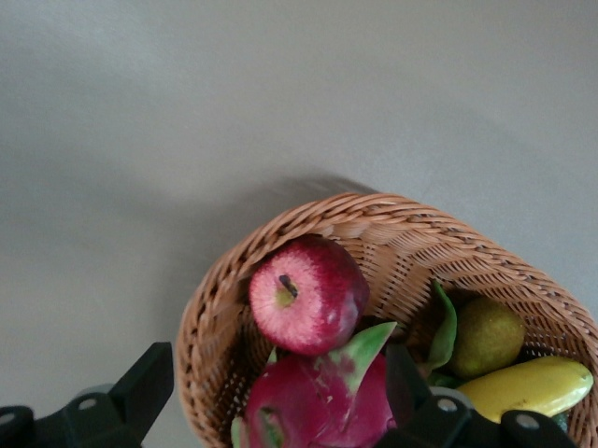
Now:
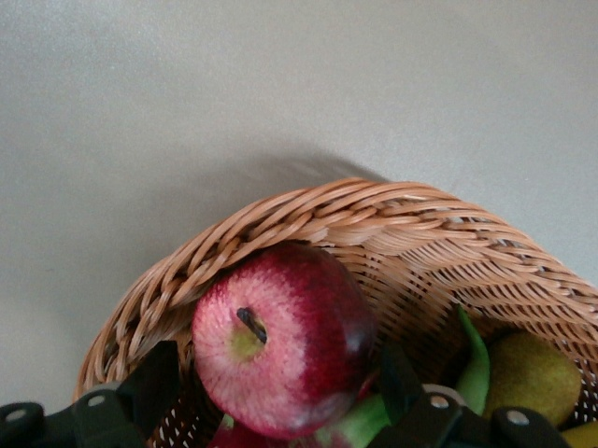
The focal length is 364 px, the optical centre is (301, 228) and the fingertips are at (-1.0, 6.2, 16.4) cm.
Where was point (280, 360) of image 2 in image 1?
[307, 302]
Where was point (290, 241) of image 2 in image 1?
[309, 234]
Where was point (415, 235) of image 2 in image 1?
[392, 228]
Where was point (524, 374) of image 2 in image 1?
[480, 324]
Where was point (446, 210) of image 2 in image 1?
[409, 209]
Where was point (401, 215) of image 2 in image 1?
[379, 214]
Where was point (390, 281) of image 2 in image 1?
[382, 263]
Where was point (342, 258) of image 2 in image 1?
[346, 247]
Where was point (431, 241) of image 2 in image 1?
[404, 231]
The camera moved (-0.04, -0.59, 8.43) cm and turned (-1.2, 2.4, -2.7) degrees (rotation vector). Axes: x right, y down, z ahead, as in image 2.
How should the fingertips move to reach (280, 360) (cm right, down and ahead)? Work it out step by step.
In image 1: (307, 302)
Lens distortion: small
Without the rotation = (307, 302) rotated by (1.2, -2.4, 2.7) degrees = (288, 294)
Disparity in y = 294 − 360 = -66 px
Pixels from centre = 294 − 228 = 66 px
Depth = (focal length × move down − pixels from centre × move ahead) / disparity = (364 × (-0.59) − 66 × 8.43) / (-66) = (-214.76 − 556.38) / (-66) = -771.14 / (-66) = 11.7 cm
Right of the camera = (x − centre x) × depth / focal length = (280 − 301) × 11.7 / 364 = -0.7 cm
Down from the camera = (y − centre y) × depth / focal length = (360 − 228) × 11.7 / 364 = 4.2 cm
Offset = (right, down, depth) − fingertips = (-0.7, 4.2, 11.7) − (-1.0, 6.2, 16.4) = (0.3, -2.0, -4.7) cm
Between the fingers? no
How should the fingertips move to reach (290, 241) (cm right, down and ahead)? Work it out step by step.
In image 1: (309, 234)
Lens distortion: small, but the point shifts too little to triangulate reliably
Depth by eye ≈ 14.6 cm
Right of the camera = (x − centre x) × depth / focal length = (290 − 301) × 14.6 / 364 = -0.4 cm
Down from the camera = (y − centre y) × depth / focal length = (241 − 228) × 14.6 / 364 = 0.5 cm
Offset = (right, down, depth) − fingertips = (-0.4, 0.5, 14.6) − (-1.0, 6.2, 16.4) = (0.6, -5.7, -1.8) cm
Between the fingers? no
